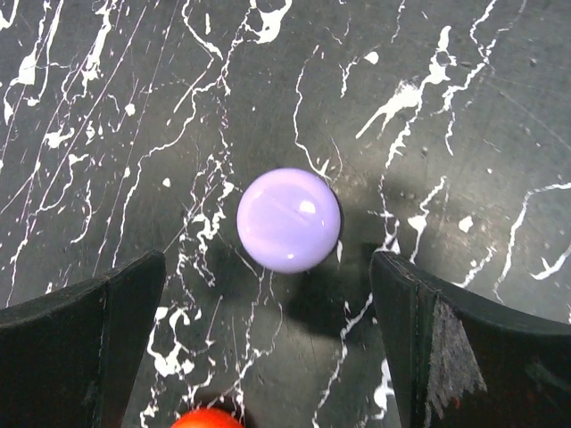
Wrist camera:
Is the separation between the purple case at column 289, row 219 and the tool tip below 1.5 in?
yes
